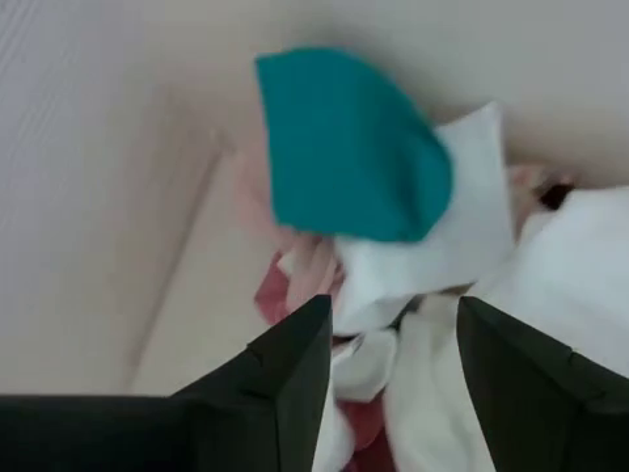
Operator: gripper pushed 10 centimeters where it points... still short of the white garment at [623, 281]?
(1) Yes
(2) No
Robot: 2
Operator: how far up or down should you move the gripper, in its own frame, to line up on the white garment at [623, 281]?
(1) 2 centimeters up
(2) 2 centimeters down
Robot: 2
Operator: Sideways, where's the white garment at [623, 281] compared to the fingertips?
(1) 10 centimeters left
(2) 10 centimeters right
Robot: 2
